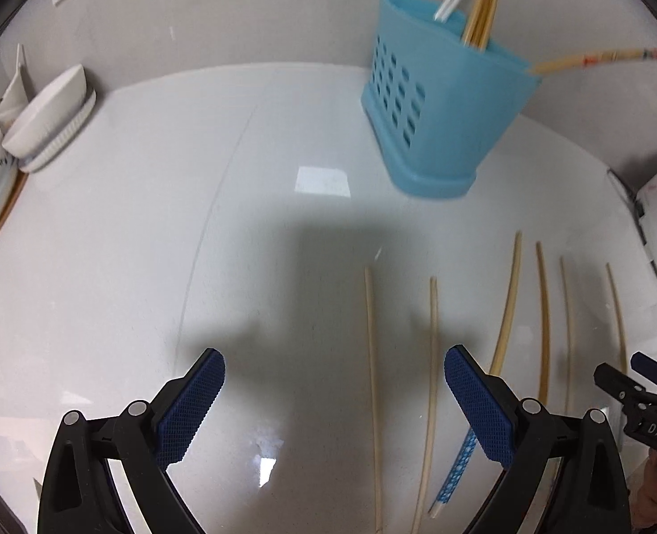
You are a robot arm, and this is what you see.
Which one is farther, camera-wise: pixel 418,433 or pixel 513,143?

Farther: pixel 513,143

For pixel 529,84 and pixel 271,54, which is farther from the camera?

Pixel 271,54 is the farther one.

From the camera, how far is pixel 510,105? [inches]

4.7 inches, roughly.

